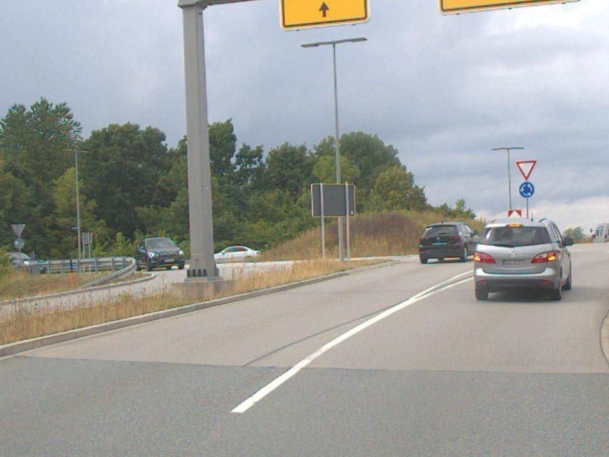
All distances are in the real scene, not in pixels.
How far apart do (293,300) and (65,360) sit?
1045 cm

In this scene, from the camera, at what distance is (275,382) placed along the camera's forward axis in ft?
37.6

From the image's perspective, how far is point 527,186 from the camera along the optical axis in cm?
4058

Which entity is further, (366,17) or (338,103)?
(338,103)

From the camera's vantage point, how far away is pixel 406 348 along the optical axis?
14340mm

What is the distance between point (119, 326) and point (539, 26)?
432 inches

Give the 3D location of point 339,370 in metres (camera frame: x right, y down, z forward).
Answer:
(0.41, 1.55, 12.34)

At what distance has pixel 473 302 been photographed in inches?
861

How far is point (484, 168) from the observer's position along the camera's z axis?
4077cm

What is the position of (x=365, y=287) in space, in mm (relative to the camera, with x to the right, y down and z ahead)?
(1533, 1414, 27167)

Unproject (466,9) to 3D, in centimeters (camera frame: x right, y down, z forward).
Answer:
(342, -441, 2280)

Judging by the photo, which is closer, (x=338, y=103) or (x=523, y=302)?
(x=523, y=302)

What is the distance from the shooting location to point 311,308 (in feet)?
68.9

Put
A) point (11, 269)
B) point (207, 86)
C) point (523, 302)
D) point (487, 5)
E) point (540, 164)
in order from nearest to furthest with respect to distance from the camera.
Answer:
point (523, 302)
point (487, 5)
point (207, 86)
point (540, 164)
point (11, 269)

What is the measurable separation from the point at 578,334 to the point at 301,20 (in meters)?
10.8

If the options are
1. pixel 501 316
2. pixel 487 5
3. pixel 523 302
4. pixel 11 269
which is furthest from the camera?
pixel 11 269

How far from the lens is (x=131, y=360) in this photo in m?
13.1

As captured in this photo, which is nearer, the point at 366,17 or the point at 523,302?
the point at 523,302

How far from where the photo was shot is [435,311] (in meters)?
20.0

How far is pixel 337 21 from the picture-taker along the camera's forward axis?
2353 cm

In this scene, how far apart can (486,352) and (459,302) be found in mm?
8173

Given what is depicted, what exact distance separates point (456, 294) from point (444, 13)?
5.94 metres

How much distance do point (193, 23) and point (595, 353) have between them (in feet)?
46.0
